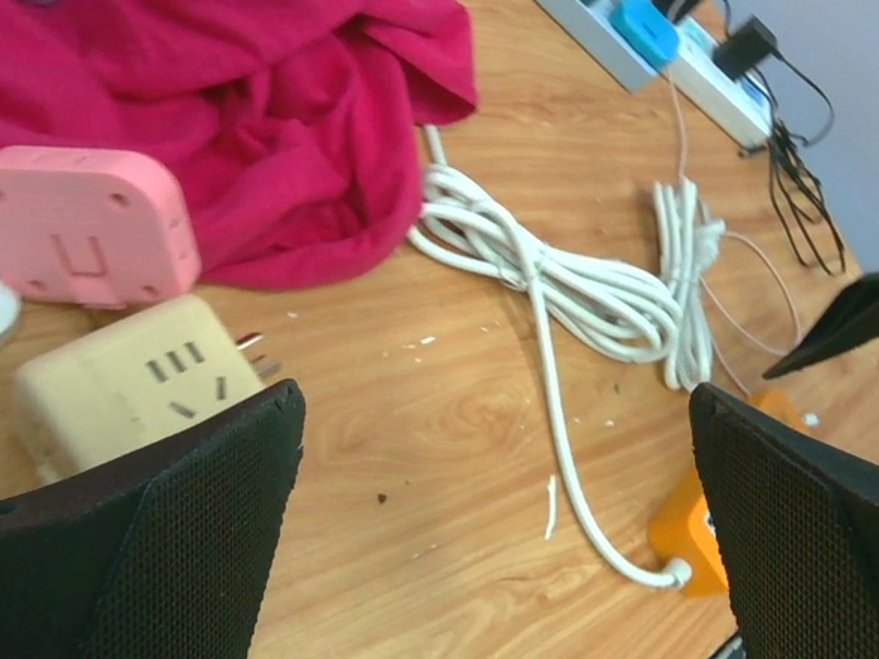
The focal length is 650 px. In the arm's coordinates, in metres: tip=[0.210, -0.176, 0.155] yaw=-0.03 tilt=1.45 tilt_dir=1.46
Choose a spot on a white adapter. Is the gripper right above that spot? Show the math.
White adapter: pixel (154, 373)
Spot straight below the gripper: (283, 514)
Offset right in the image ≈ -0.063 m
Offset up in the image ≈ 0.020 m
Image right, in the arm's axes = (cos(yaw), sin(yaw)) = (cos(-0.03), sin(-0.03)) = (1.000, -0.030)
Image up, in the arm's axes = (-sin(yaw), cos(yaw)) = (0.030, 1.000)
Move = offset right × image right + offset up × image up = -0.063 × (1.000, -0.030) + 0.020 × (0.030, 1.000) = (-0.062, 0.022) m
Target = tip + move = (0.210, -0.176) + (-0.062, 0.022) = (0.148, -0.154) m
Distance to move = √((-0.062)² + 0.022²) = 0.066 m
Lined up (within 0.02 m)? 0.066 ≥ 0.02, so no
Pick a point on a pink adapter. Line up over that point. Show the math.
Pink adapter: pixel (75, 213)
Spot straight below the gripper: (283, 514)
Offset right in the image ≈ -0.100 m
Offset up in the image ≈ 0.068 m
Image right, in the arm's axes = (cos(yaw), sin(yaw)) = (cos(-0.03), sin(-0.03)) = (1.000, -0.030)
Image up, in the arm's axes = (-sin(yaw), cos(yaw)) = (0.030, 1.000)
Move = offset right × image right + offset up × image up = -0.100 × (1.000, -0.030) + 0.068 × (0.030, 1.000) = (-0.098, 0.071) m
Target = tip + move = (0.210, -0.176) + (-0.098, 0.071) = (0.112, -0.105) m
Distance to move = √((-0.098)² + 0.071²) = 0.121 m
Lined up before moving (within 0.02 m)? 0.121 ≥ 0.02, so no
